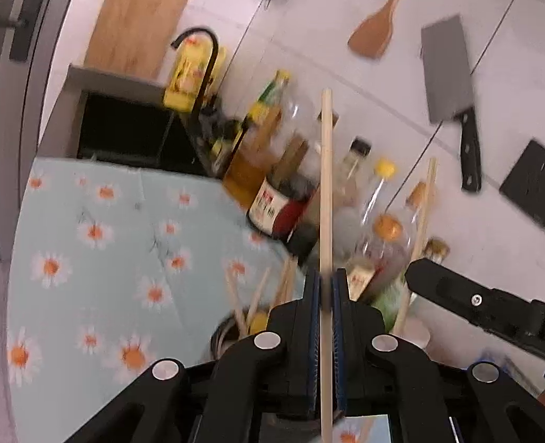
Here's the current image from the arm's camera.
The camera sees pixel (232, 358) at a depth of eight centimetres.
The straight-line distance between pixel (378, 384) and pixel (233, 245) is fifty centimetres.
Relative to the camera, pixel (233, 245) sits at a depth of fifty-six centimetres.
How much farther pixel (344, 429) is than pixel (378, 384) from the camera: twenty-seven centimetres.
Measured from the camera, pixel (230, 283) is forty-eight centimetres away.
From the lens, pixel (437, 106) is about forty-three centimetres away.
